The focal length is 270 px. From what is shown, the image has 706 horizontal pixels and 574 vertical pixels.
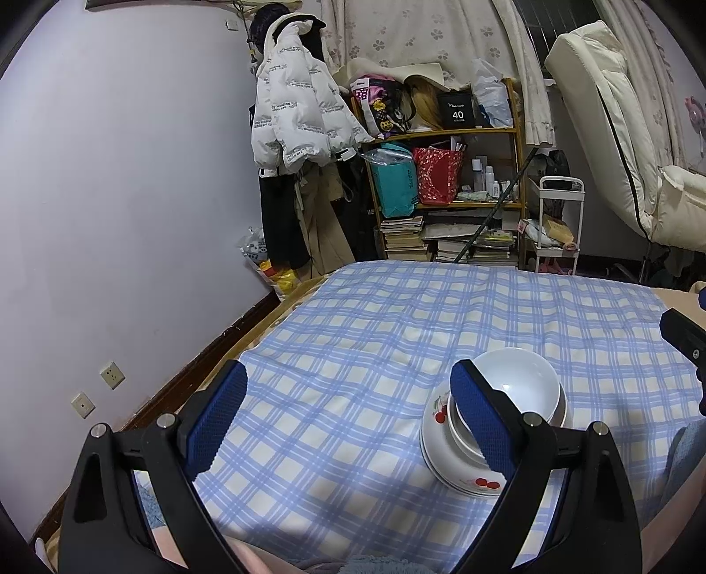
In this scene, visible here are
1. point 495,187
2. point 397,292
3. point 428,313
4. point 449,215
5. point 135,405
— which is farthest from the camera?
point 449,215

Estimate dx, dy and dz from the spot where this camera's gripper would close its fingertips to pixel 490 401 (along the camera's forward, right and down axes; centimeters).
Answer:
(-5.5, 4.7, 0.3)

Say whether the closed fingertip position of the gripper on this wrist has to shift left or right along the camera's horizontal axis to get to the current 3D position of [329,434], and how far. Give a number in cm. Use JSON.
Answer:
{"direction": "left", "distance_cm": 2.5}

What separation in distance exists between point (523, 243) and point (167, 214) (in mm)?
1502

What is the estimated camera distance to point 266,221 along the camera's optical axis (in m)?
1.12

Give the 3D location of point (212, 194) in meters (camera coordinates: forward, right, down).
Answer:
(1.051, -0.605, -0.411)

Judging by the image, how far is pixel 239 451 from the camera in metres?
0.29

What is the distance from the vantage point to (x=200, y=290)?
106.0cm

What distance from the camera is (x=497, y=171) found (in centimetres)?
104.8

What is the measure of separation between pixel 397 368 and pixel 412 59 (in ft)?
4.41

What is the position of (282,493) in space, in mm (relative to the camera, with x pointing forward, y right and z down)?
(236, -75, 232)

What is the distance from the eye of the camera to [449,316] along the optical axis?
0.46m

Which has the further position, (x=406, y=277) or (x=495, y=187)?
(x=495, y=187)

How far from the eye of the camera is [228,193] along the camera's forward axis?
111.7cm

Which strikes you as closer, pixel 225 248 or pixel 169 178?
pixel 169 178

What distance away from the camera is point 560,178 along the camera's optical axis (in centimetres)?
65.8

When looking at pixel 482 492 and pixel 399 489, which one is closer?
pixel 482 492

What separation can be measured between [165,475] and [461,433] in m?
0.25

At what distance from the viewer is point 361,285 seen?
615mm

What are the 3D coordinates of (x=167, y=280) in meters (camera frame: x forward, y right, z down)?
(0.919, -0.733, -0.029)

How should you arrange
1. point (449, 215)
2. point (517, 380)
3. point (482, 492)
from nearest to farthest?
point (482, 492) < point (517, 380) < point (449, 215)

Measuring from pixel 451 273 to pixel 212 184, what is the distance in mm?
1047

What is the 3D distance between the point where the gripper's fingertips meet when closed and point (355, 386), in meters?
0.26

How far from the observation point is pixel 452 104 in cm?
84.4

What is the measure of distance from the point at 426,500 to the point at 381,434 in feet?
0.34

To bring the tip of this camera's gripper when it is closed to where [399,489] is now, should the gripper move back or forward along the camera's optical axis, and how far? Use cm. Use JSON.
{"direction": "forward", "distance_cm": 9.4}

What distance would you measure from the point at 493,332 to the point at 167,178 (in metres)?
1.19
